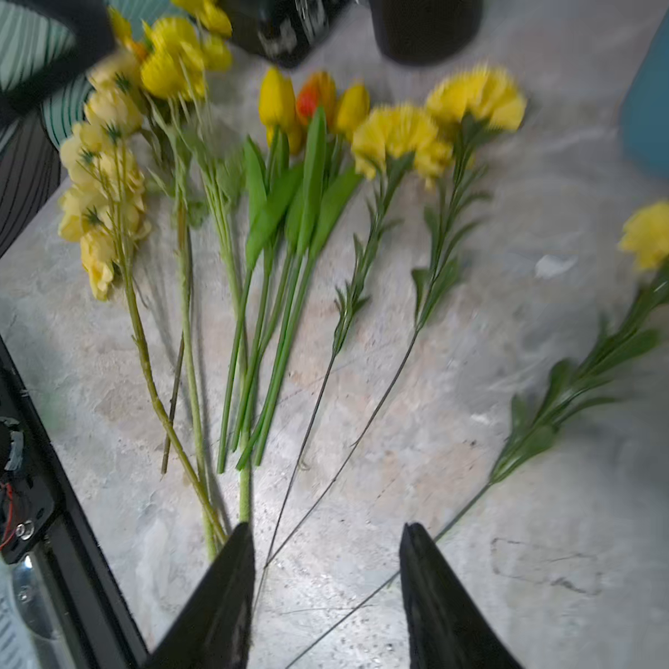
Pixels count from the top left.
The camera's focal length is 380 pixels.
On which side, left or right, of the fingers is the small yellow tulip at x=353, y=107?
Answer:
right
Along the tool's pointing axis, how far past the tip is the small yellow tulip at x=353, y=107? Give it in cm.
Answer:
32.3 cm
How far above or below the gripper's pointing line does the small yellow tulip at x=353, y=107 sit in the in-hand camera? Give it in cm.
Answer:
up by 10.5 cm
